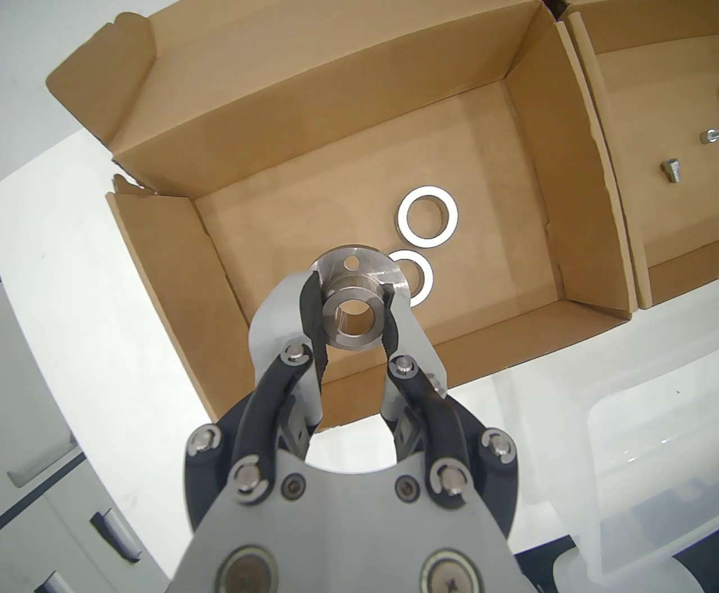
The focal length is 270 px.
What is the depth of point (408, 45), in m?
0.17
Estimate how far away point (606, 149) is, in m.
0.17
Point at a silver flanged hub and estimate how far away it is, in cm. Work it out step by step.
Pixel: (353, 272)
Edge pixels: (352, 245), (375, 345)
Apparent size = √((375 − 352)² + (345 − 245)²) = 103 px
True size ≈ 5.4 cm
Depth = focal length × true size / apparent size = 270 × 5.4 / 103 = 14.2 cm
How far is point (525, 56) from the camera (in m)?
0.18
